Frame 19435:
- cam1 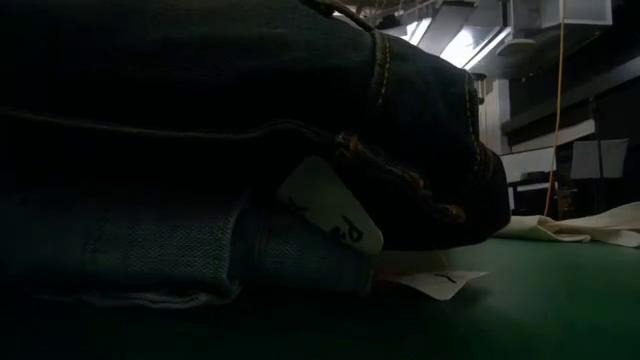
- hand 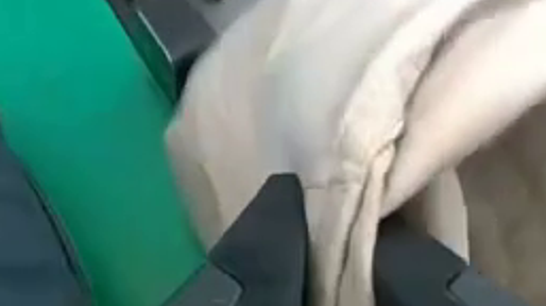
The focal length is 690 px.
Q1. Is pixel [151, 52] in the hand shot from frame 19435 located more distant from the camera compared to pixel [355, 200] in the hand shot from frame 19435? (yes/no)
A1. Yes

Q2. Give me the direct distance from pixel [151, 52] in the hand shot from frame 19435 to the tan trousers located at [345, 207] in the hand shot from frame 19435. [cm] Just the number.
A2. 26.5

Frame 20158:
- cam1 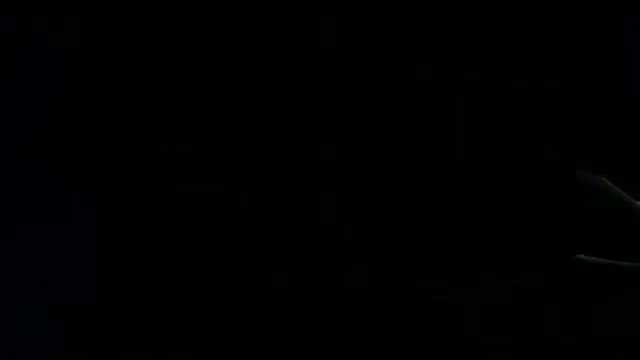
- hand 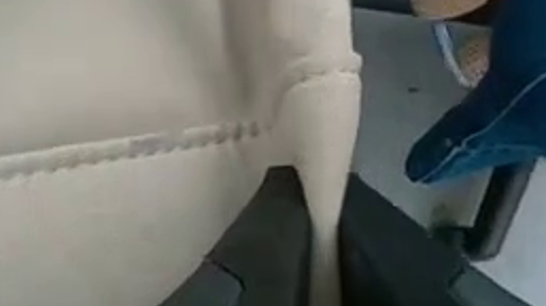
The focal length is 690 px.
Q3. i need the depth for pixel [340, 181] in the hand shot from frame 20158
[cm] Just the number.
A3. 9.5

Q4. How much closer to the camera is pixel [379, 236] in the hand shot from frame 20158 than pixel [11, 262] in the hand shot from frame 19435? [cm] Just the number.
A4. 13.4

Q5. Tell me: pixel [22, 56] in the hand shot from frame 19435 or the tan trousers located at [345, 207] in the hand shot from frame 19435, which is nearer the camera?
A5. tan trousers located at [345, 207] in the hand shot from frame 19435

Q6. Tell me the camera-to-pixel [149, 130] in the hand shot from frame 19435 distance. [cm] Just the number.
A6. 34.7

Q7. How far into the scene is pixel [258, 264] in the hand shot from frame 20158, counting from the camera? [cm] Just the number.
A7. 7.4

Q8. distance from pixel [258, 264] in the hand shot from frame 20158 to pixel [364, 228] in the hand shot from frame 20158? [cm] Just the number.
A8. 1.7

